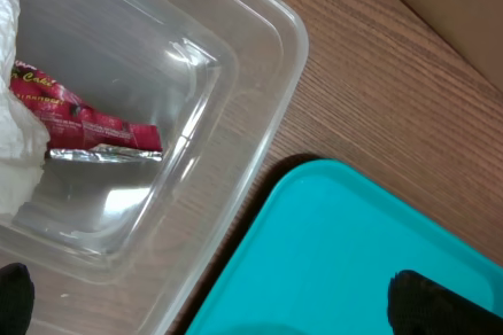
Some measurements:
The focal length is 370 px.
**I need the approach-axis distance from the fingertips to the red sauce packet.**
approximately 12.9 cm

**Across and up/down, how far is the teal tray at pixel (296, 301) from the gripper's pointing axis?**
right by 7.2 cm, down by 17.8 cm

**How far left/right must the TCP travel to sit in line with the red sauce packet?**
left by 7.0 cm

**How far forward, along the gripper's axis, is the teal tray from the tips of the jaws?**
approximately 15.6 cm

